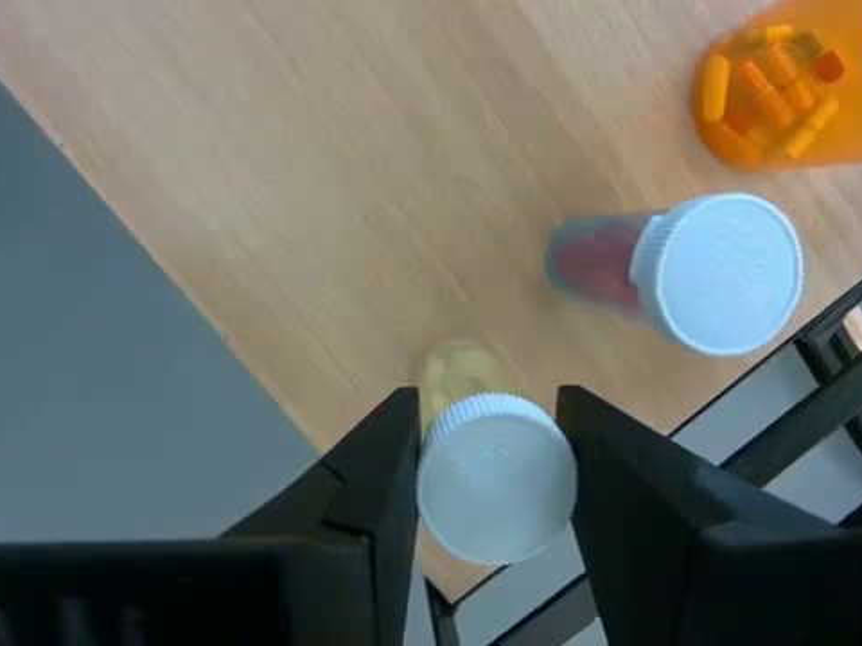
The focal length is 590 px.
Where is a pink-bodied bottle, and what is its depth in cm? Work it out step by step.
Pixel: (694, 270)
Edge pixels: (674, 207), (674, 341)
Apparent size = 341 - 207 = 134 px
Actual size ~ 2.2 cm
Depth = focal length * actual size / apparent size = 590 * 2.2 / 134 = 9.7 cm
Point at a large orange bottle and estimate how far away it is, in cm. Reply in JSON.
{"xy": [810, 81], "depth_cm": 11.3}
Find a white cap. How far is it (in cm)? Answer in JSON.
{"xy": [496, 474], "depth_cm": 9.2}
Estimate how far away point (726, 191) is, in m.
0.156
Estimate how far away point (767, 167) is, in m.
0.149
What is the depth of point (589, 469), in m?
0.089
